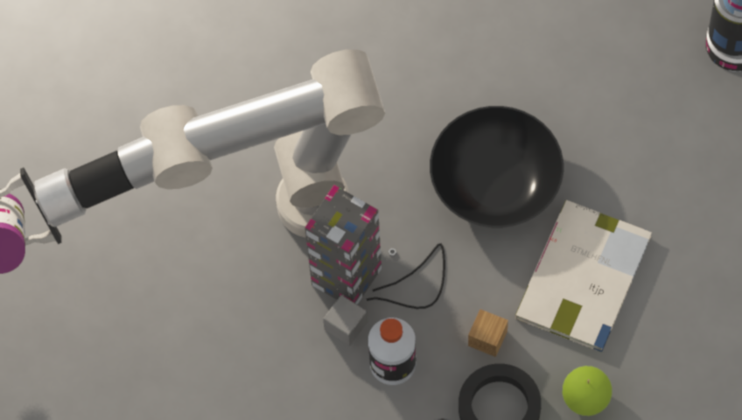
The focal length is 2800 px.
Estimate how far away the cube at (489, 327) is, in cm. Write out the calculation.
True size: about 5.1 cm
Edge pixels: (481, 350), (495, 315)
Size in pixels = sqrt((495 - 481)^2 + (350 - 315)^2) = 38 px
Distance = focal length * true size / size in pixels = 2800 * 5.1 / 38 = 375.8 cm
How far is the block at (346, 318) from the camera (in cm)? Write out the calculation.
True size: about 5.1 cm
Edge pixels: (335, 335), (356, 304)
Size in pixels = sqrt((356 - 335)^2 + (335 - 304)^2) = 37 px
Distance = focal length * true size / size in pixels = 2800 * 5.1 / 37 = 385.9 cm
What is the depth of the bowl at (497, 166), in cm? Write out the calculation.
True size: about 18.3 cm
Edge pixels: (430, 166), (563, 166)
Size in pixels = 563 - 430 = 133 px
Distance = focal length * true size / size in pixels = 2800 * 18.3 / 133 = 385.3 cm
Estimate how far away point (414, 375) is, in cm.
378.9
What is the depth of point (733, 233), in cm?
386.2
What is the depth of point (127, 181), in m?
3.64
